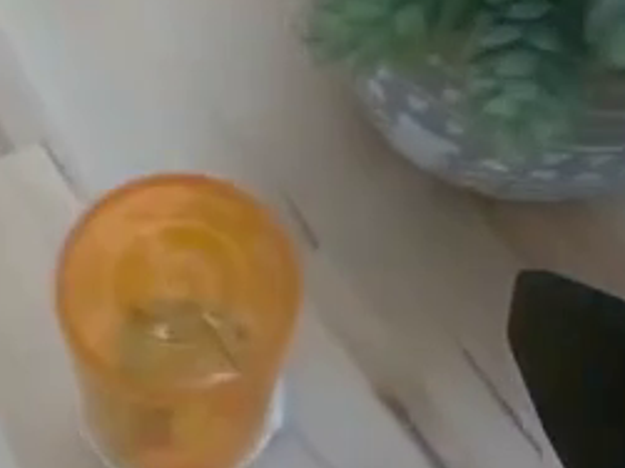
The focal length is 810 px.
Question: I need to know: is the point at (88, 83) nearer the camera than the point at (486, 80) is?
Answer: Nope.

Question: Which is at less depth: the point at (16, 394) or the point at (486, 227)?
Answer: The point at (16, 394) is closest.

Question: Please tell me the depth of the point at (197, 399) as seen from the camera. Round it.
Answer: Somewhere near 13cm.

